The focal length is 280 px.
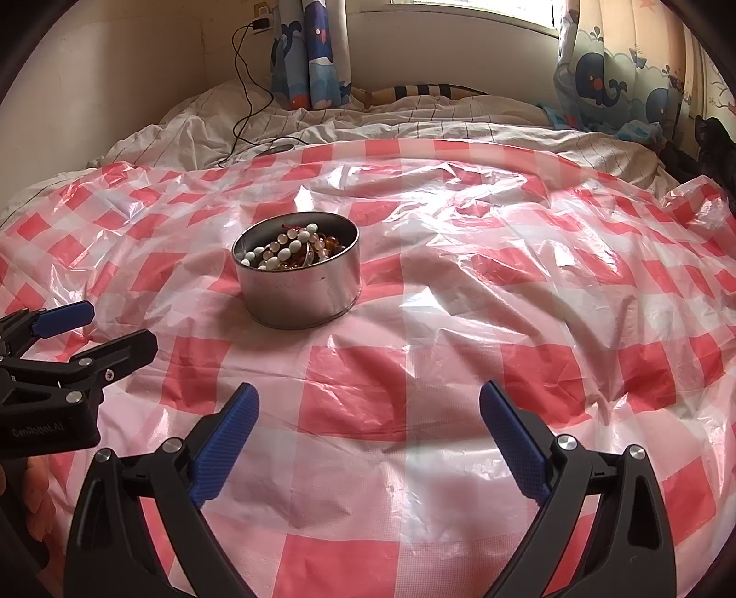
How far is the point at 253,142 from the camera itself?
0.586m

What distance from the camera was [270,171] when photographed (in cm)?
40.3

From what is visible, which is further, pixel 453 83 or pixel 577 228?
pixel 453 83

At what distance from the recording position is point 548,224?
25.9 centimetres

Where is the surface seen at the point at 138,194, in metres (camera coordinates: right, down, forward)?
(-0.433, -0.213, 0.364)

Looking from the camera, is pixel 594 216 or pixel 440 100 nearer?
pixel 594 216

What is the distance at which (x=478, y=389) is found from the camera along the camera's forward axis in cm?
13.8

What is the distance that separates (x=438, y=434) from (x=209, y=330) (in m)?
0.164

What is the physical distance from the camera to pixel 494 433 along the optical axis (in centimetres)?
8.8

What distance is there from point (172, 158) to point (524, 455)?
0.795m

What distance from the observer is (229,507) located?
0.106 metres

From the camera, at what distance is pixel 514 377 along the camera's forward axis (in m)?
0.138

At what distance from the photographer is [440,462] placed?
116 millimetres

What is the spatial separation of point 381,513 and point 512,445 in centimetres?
6.9

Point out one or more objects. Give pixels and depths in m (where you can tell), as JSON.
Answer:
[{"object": "black cable", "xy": [249, 89]}, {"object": "red-and-white checked plastic sheet", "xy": [460, 368], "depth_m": 0.147}, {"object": "rumpled striped quilt", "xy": [414, 120], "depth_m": 0.587}, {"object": "round metal tin", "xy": [299, 299], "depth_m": 0.179}]

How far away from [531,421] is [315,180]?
0.340 meters

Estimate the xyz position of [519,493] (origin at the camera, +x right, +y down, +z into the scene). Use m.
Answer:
(0.066, 0.082, 0.092)

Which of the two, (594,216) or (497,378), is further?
(594,216)
